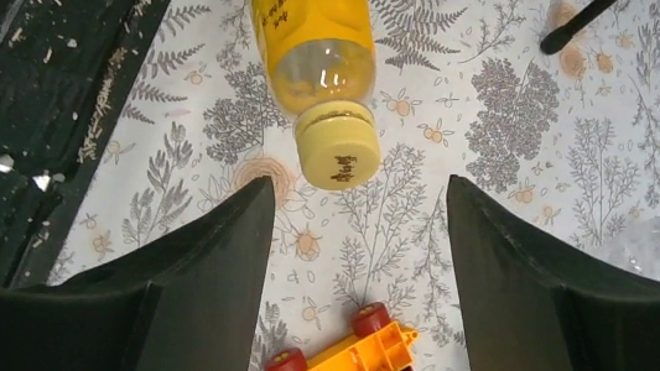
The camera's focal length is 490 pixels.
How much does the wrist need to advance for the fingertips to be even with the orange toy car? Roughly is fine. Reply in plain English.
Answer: About 1 centimeter, forward only.
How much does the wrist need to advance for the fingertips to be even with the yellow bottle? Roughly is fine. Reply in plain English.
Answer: About 8 centimeters, forward only.
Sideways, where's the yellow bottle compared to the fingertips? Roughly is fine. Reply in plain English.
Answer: That's 2 centimeters left.
